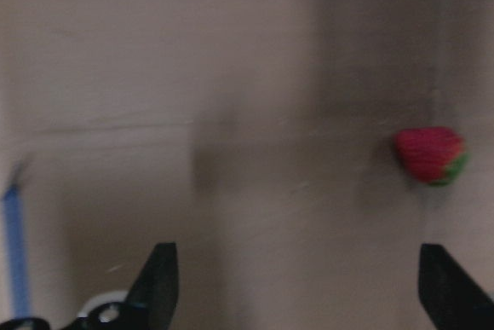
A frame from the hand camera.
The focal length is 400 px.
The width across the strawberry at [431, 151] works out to 3.9 centimetres.
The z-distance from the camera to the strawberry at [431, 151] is 23.1 centimetres.
